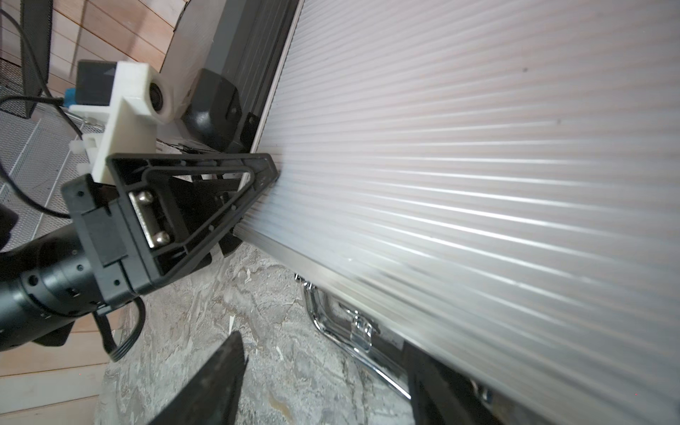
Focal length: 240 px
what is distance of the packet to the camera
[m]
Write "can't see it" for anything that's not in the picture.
can't see it

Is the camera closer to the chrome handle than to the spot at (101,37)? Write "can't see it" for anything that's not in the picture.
Yep.

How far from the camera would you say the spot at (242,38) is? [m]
~0.185 m.

